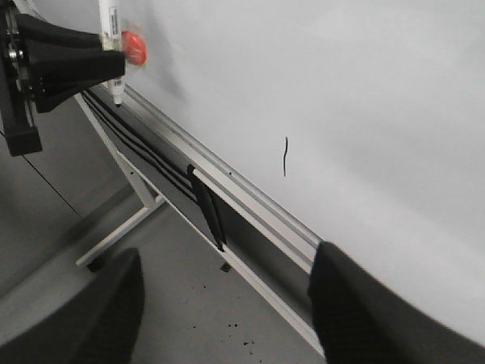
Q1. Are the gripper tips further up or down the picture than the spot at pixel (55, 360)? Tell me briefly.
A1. The gripper tips are further up in the picture.

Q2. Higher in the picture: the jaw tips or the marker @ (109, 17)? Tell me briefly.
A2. In the picture, the marker @ (109, 17) appears higher than the jaw tips.

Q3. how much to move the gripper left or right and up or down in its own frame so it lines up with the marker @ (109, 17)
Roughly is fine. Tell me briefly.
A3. You'd move 84 mm to the left and 71 mm up.

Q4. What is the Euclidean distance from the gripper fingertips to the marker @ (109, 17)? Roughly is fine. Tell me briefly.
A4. Straight-line range from the fingertips to the marker @ (109, 17): 233 mm.

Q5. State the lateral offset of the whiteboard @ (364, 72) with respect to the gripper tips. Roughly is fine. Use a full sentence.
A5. The side offset from the fingertips to the whiteboard works out to 67 mm to the right.

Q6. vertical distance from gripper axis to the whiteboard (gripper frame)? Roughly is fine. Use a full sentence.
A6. The gripper's vertical error to the whiteboard, expressed in its own frame, is 46 mm up.

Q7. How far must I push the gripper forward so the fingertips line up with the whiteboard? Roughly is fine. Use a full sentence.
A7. Only counting the approach direction, the whiteboard is forward of the fingertip plane by 100 mm.

